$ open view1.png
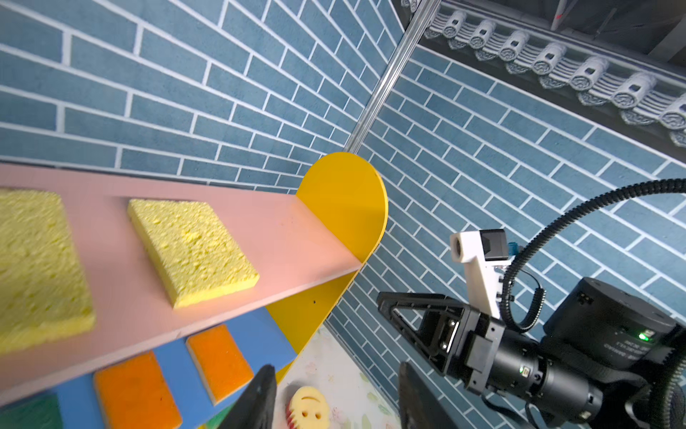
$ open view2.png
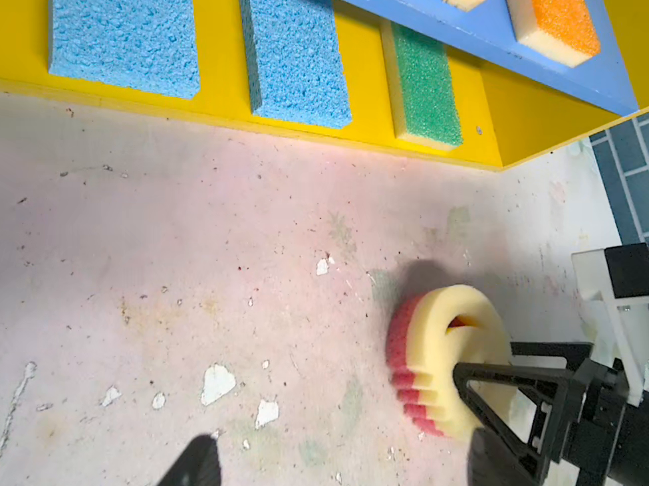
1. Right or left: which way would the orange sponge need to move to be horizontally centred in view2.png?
Left
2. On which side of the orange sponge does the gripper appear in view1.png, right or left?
Right
